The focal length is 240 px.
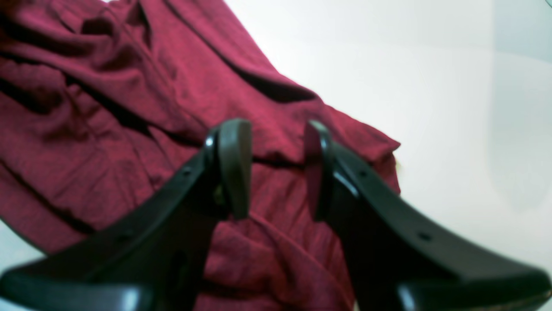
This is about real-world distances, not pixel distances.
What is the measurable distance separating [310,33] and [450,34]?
0.150 m

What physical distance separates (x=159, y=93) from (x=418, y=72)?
22.7 centimetres

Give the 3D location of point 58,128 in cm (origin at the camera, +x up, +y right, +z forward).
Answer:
(1.8, -14.2, 15.2)

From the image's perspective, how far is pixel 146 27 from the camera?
0.196m

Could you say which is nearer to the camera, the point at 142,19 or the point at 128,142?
the point at 128,142

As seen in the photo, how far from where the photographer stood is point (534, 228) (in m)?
0.196

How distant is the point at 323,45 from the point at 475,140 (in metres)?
0.162

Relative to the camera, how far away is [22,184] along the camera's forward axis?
14.1 centimetres

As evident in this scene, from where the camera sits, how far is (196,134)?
0.526 ft

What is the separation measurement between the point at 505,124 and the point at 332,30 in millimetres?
185

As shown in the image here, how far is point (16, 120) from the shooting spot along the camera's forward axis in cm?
15.1

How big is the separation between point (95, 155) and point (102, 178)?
18 millimetres

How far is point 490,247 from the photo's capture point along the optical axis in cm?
18.7

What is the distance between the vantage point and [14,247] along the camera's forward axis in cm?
14.2

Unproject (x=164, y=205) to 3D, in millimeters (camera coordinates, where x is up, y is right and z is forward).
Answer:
(-14, -31, 66)

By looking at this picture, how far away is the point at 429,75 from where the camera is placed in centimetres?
22.4

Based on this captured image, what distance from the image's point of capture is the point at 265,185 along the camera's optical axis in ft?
0.581

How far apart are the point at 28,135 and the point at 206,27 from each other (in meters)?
0.147

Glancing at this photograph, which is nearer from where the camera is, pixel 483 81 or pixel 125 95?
pixel 125 95

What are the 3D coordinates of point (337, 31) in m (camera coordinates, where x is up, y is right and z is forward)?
(0.118, 0.058, 0.225)
